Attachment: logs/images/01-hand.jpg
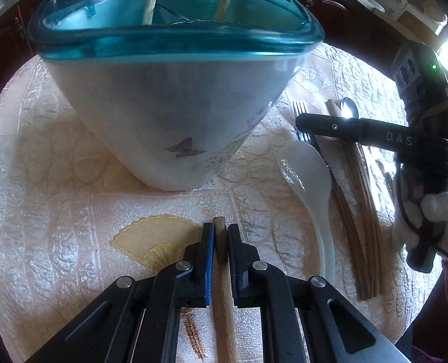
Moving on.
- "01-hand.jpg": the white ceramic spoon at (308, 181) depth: 14 centimeters
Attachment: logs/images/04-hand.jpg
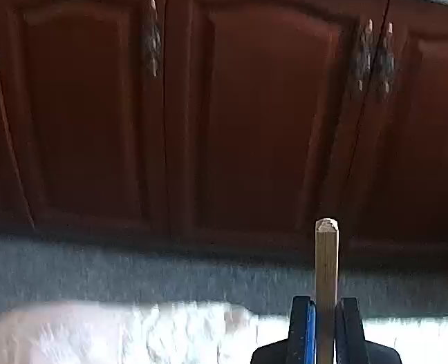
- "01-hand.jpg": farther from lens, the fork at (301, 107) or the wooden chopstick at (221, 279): the fork
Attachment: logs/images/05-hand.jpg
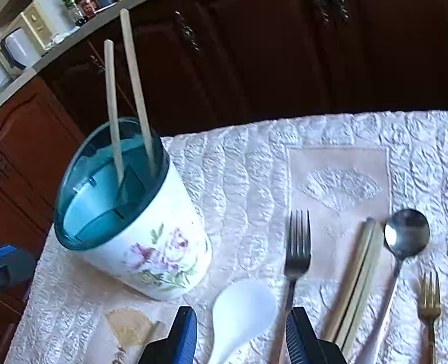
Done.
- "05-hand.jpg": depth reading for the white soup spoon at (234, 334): 23 centimeters
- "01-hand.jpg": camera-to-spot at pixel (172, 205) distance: 11 centimeters
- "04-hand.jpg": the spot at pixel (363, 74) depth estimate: 77 centimeters
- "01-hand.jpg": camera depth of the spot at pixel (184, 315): 9 centimeters
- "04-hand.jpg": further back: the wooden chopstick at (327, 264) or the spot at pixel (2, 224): the spot at pixel (2, 224)
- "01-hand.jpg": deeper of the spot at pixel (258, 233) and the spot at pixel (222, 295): the spot at pixel (258, 233)
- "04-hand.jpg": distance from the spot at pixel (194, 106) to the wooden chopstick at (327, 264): 76 centimeters
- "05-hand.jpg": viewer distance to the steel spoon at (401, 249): 22 centimeters
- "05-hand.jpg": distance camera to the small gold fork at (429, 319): 17 centimeters
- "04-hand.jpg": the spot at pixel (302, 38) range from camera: 74 centimeters
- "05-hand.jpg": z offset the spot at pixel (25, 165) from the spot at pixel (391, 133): 86 centimeters
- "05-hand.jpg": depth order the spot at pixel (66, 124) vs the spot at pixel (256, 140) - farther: the spot at pixel (66, 124)
